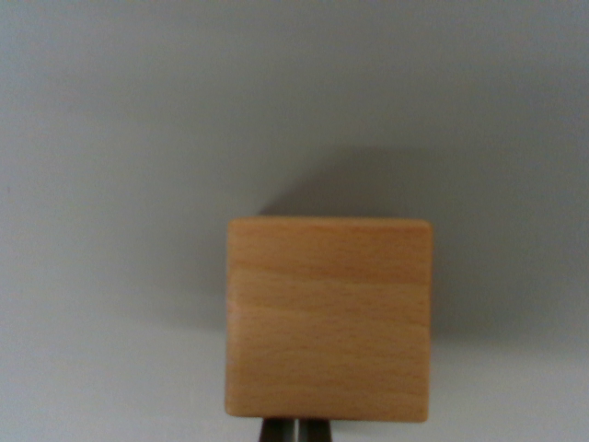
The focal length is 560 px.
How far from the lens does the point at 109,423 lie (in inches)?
6.62

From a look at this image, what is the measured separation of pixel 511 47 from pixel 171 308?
0.403ft

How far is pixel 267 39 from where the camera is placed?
0.16 meters

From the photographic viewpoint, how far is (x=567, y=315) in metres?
0.16

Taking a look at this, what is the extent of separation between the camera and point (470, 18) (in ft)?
0.53

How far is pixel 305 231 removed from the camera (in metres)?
0.12

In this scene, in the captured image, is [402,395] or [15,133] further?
[15,133]

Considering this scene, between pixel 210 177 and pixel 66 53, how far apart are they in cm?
5.5

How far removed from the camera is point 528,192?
0.16 metres

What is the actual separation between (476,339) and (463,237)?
3.0cm

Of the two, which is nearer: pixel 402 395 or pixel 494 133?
pixel 402 395

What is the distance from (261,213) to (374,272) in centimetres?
5.4

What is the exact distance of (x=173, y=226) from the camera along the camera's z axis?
0.543 ft

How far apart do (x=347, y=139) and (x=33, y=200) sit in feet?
0.31

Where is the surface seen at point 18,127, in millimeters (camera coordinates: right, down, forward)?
(-82, -29, 166)

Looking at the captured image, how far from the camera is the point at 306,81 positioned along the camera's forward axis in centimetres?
16.3

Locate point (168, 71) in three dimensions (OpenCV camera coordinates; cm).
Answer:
(-3.8, -4.5, 16.4)

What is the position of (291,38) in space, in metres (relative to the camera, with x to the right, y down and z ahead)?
(-0.002, -0.054, 0.162)

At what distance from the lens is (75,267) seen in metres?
0.17
